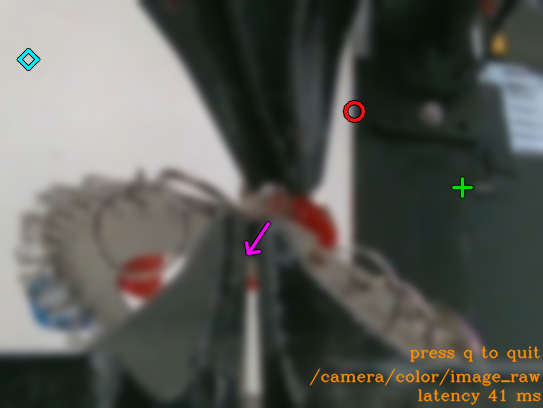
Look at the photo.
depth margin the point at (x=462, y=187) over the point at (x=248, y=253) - 29 cm
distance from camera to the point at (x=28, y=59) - 42 cm
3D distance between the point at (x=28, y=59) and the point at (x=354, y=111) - 20 cm
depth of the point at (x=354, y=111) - 43 cm
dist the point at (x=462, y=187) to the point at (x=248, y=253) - 31 cm
